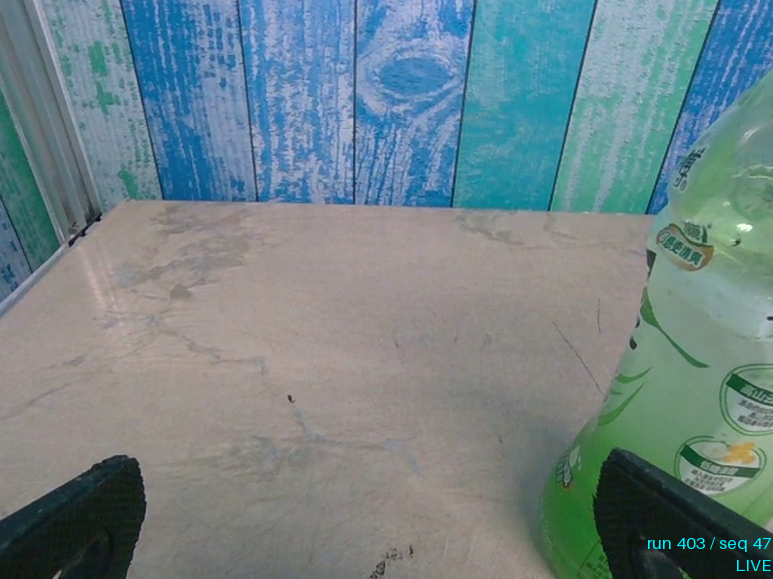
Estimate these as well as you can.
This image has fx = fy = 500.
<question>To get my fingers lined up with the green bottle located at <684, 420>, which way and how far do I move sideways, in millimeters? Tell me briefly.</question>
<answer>It's 82 mm to the right.</answer>
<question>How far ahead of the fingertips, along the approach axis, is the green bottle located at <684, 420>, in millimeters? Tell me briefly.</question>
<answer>Approx. 32 mm.</answer>
